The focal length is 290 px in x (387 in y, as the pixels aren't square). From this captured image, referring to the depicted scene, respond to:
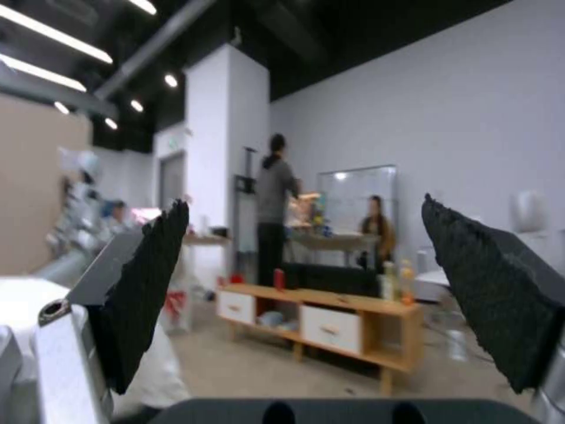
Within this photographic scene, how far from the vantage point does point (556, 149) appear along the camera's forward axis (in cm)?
150.3

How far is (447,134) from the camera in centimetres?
194.1

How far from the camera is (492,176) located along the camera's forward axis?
1.709 metres

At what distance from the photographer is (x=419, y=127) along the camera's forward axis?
6.863ft
